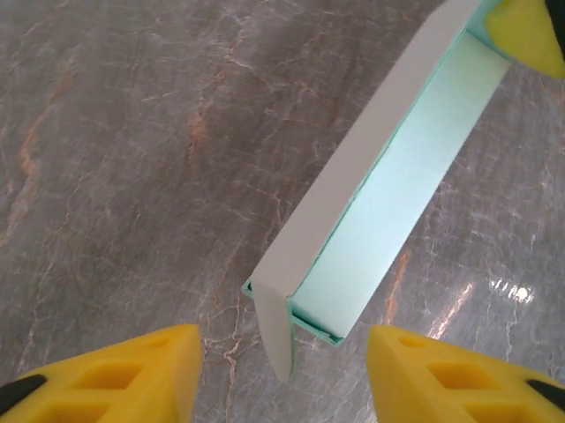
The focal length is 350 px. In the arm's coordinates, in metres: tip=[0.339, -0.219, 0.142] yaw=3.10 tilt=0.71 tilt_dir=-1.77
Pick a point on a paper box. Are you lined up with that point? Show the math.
Paper box: at (320, 270)
Where the gripper would land if lowered vertically: (258, 317)
Offset right in the image ≈ 0.018 m
Offset up in the image ≈ 0.021 m
Image right, in the arm's axes = (cos(yaw), sin(yaw)) = (cos(3.10), sin(3.10)) = (-0.999, 0.042)
Image up, in the arm's axes = (-sin(yaw), cos(yaw)) = (-0.042, -0.999)
Move = offset right × image right + offset up × image up = 0.018 × (-0.999, 0.042) + 0.021 × (-0.042, -0.999) = (-0.019, -0.020) m
Goal = tip + move = (0.339, -0.219) + (-0.019, -0.020) = (0.320, -0.239) m
Length of the move = √((-0.019)² + (-0.020)²) = 0.028 m
Lined up (within 0.02 m)? 0.028 ≥ 0.02, so no
